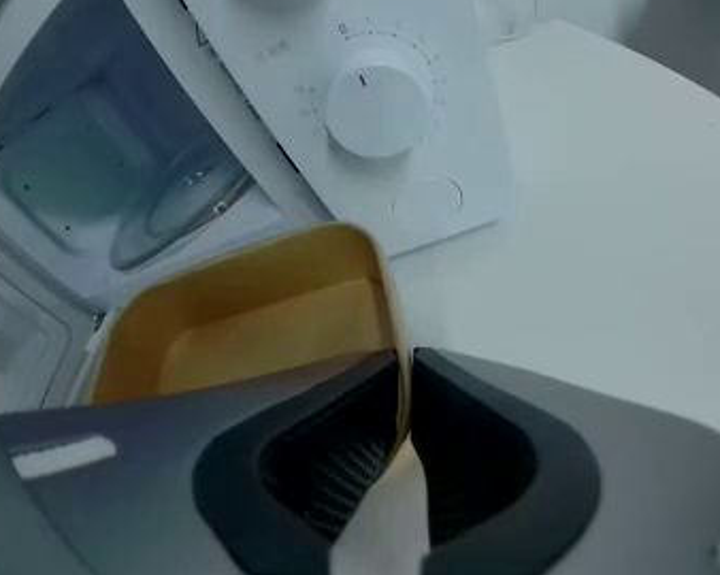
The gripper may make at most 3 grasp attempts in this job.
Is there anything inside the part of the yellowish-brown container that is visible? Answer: No, the visible part of the container looks empty.
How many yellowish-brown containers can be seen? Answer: There is one yellowish-brown container.
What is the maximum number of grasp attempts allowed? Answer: 3 attempts
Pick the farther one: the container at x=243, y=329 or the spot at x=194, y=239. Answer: The spot at x=194, y=239
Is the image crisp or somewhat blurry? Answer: The image is somewhat blurry, with soft edges and little fine detail.
